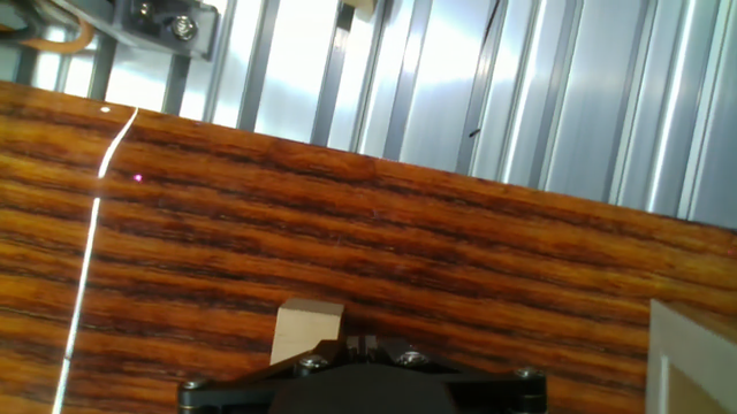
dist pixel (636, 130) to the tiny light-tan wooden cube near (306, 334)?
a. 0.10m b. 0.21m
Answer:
b. 0.21m
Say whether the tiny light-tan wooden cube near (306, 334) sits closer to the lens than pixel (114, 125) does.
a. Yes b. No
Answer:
a. Yes
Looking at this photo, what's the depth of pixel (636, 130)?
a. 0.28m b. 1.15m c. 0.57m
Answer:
a. 0.28m
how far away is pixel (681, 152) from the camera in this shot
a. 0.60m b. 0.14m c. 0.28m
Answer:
c. 0.28m
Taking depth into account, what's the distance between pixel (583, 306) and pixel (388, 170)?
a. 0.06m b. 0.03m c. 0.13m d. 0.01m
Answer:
c. 0.13m
